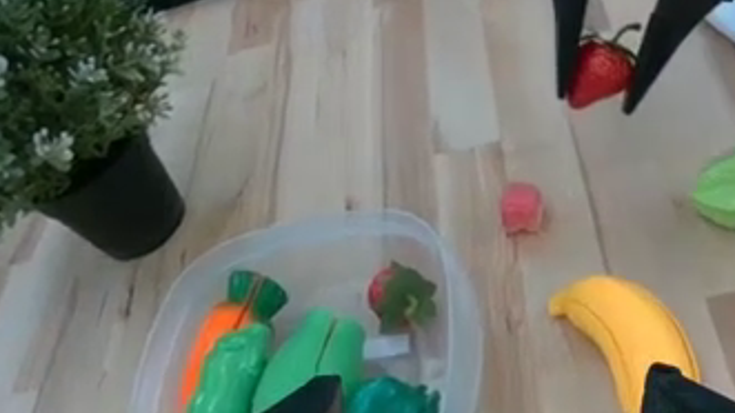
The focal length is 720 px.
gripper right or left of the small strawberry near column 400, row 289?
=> Right.
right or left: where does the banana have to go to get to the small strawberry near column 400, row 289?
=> Left.
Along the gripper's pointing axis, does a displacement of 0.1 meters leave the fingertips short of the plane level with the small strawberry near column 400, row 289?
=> Yep.
